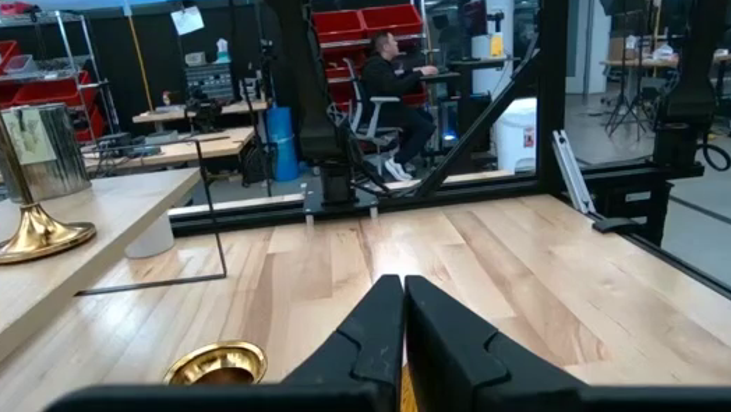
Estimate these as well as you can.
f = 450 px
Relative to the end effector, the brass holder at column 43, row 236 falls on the left.
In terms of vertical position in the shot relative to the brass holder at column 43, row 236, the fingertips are further down.
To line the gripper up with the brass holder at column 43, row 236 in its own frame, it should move 24 cm left and 6 cm down.
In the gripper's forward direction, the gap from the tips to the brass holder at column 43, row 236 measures 20 cm.
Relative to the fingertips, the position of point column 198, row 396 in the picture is lower.
